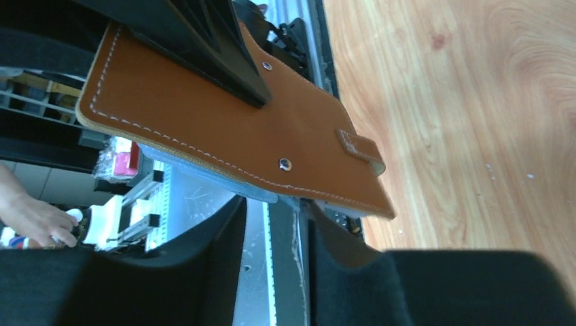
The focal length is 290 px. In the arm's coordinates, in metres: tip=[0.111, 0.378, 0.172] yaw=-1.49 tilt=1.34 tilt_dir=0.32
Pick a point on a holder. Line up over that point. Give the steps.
Holder: at (224, 122)
Spot straight below the gripper: (408, 231)
Error right in the image ~ 0.021 m (measured in the arm's xy plane; from this camera angle, the point appears left of the landing spot)
Error up in the image ~ 0.018 m
Image right, in the arm's axes = (cos(yaw), sin(yaw)) = (cos(-1.49), sin(-1.49)) = (0.081, -0.997)
Image up, in the arm's axes = (-sin(yaw), cos(yaw)) = (0.997, 0.081)
Move = error right * image right + error up * image up = 0.021 * (0.081, -0.997) + 0.018 * (0.997, 0.081) = (0.020, -0.019) m
New position = tip + move = (0.111, 0.378) + (0.020, -0.019) = (0.131, 0.359) m
Distance to move = sqrt(0.020**2 + (-0.019)**2) = 0.028 m
Lined up before moving (within 0.02 m)? 0.028 >= 0.02, so no
